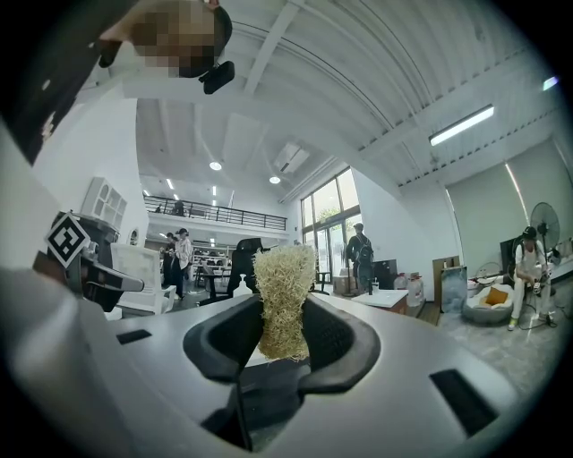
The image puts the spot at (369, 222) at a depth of 3.63m.
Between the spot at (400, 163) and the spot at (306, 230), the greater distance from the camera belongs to the spot at (306, 230).
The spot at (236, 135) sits 4.58m from the camera.
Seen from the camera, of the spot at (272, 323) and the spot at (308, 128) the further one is the spot at (308, 128).
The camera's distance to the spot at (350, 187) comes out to 4.64m.
